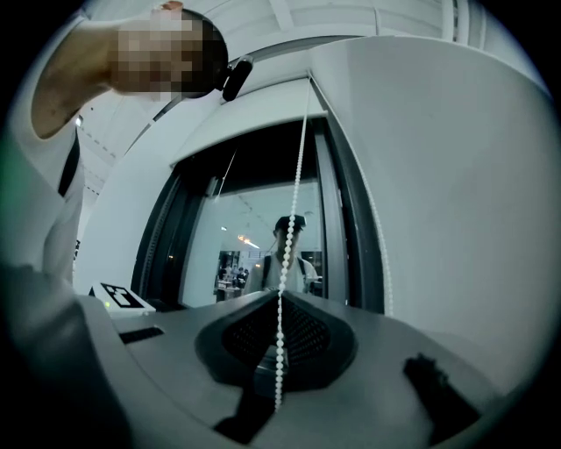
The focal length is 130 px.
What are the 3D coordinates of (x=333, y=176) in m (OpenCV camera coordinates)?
(0.129, -0.116, 0.305)

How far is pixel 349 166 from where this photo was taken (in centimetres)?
25.8

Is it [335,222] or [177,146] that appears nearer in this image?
[335,222]

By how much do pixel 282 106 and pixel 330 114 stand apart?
0.730 ft

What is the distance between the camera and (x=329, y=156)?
32.9cm

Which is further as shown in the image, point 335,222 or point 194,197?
point 194,197

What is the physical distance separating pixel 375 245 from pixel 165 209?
72.8 centimetres

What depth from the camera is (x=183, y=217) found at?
0.555 m

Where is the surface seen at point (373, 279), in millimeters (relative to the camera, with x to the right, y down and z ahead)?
(141, 85, 169)

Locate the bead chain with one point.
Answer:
(294, 197)

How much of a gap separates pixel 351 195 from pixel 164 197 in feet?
2.340

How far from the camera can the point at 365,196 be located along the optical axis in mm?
222

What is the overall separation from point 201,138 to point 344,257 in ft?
2.479

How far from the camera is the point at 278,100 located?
1.627 ft

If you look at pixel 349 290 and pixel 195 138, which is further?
pixel 195 138

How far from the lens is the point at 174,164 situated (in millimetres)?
526

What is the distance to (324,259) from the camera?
0.246 metres

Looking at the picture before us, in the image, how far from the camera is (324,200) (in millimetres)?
281
